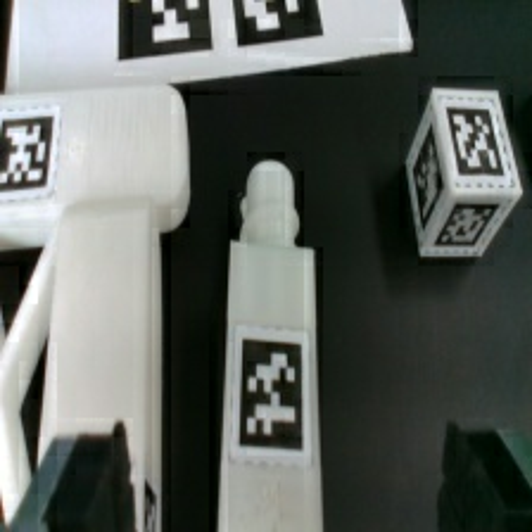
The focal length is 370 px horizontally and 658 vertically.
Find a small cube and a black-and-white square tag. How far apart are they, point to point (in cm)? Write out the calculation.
Small cube: at (461, 176), depth ~ 15.0 cm
Black-and-white square tag: at (146, 29), depth ~ 19.8 cm
Gap in the image plane ~ 15.0 cm
Depth gap = 19.8 - 15.0 = 4.8 cm
Total distance = sqrt(gap in the image plane**2 + depth gap**2) = sqrt(15.0**2 + 4.8**2) = 15.7 cm
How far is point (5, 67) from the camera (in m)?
0.18
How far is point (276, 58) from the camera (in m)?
0.20
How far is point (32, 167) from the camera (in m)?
0.15
